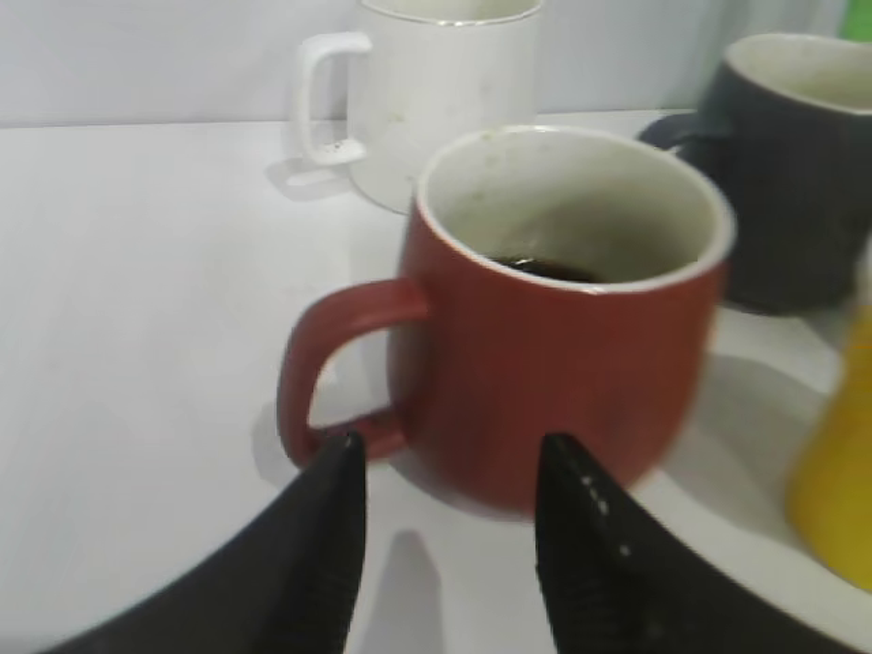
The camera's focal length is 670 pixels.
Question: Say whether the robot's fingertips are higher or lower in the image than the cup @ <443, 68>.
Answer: lower

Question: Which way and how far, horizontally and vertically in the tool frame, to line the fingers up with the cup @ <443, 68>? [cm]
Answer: 0.1 to the left, then 6.7 up

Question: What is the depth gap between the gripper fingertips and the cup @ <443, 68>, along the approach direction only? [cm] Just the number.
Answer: 18.9

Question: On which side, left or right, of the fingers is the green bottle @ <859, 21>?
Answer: right

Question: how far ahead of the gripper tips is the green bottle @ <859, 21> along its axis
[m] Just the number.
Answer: 0.232

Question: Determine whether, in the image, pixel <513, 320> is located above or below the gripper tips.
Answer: above

